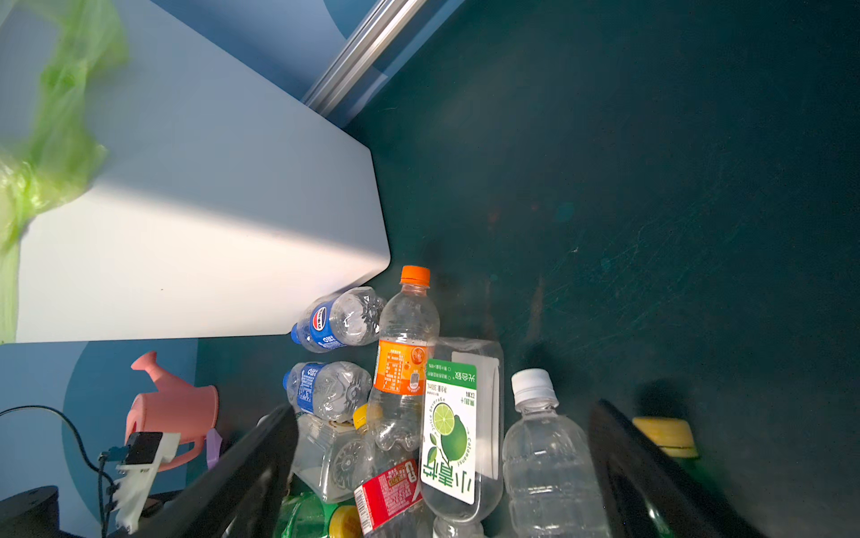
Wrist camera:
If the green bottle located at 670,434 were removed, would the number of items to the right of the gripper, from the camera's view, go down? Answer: Yes
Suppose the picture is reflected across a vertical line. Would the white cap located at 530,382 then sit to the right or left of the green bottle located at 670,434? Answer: Right
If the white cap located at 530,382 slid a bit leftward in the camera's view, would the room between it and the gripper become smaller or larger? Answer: Smaller
